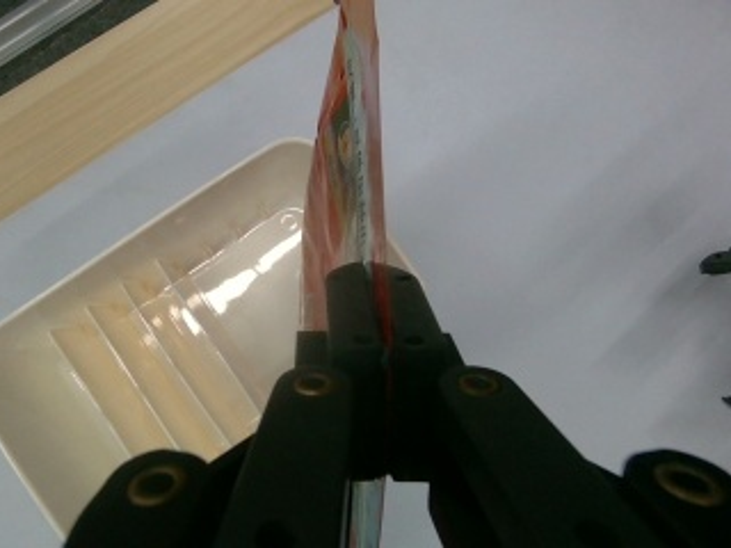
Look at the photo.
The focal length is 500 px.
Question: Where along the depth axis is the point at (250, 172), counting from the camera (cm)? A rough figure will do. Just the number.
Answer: 29

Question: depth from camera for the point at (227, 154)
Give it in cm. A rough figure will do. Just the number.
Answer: 37

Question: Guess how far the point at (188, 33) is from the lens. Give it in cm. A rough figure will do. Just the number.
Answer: 40

